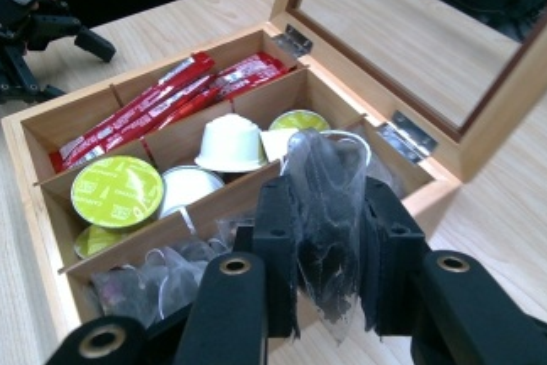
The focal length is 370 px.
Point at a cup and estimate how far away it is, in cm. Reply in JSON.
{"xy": [232, 152], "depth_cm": 25.2}
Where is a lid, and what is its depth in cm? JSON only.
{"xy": [438, 71], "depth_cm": 23.9}
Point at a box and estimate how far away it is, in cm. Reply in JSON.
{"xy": [336, 83], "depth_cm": 27.8}
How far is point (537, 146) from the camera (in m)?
0.334
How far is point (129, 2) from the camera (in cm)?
128.3
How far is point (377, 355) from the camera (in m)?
0.234
